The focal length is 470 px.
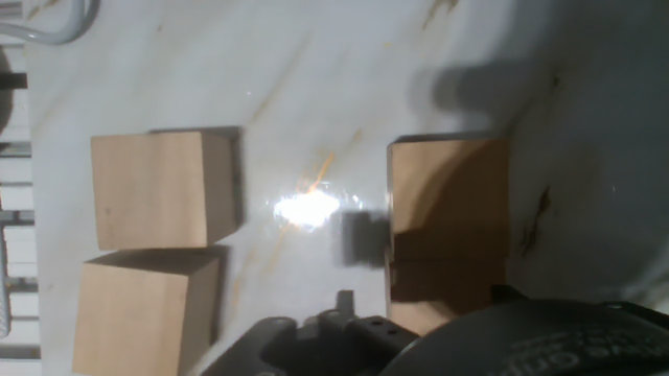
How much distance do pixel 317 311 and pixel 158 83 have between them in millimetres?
178

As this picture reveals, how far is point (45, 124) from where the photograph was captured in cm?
30.7

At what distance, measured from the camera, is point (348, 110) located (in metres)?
0.30

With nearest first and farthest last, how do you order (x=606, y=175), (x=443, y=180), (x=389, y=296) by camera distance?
(x=443, y=180) → (x=389, y=296) → (x=606, y=175)

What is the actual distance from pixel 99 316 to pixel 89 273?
0.02 metres

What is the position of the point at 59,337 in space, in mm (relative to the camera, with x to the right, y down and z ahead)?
(-187, 98, 313)

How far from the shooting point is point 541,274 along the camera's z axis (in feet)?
0.97

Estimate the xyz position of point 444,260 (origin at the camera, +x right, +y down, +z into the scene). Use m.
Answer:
(0.053, 0.036, 0.241)

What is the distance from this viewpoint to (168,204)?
246 mm

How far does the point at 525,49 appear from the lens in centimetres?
28.8

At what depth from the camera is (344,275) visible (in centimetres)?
30.2

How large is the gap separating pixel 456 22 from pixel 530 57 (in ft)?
0.16

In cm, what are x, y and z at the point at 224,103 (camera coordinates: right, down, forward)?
(-7.4, -5.5, 30.0)

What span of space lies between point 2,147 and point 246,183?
16.3cm

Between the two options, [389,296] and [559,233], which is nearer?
[389,296]

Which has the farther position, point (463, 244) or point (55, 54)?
point (55, 54)

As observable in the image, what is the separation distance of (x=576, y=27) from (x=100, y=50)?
0.29 metres

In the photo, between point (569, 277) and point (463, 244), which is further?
point (569, 277)

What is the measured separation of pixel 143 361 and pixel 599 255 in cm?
27.1

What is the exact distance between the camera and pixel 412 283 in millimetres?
244

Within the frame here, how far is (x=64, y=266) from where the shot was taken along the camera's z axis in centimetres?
31.1

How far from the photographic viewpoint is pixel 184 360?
260 millimetres

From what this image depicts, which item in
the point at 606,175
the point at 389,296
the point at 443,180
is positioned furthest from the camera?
the point at 606,175
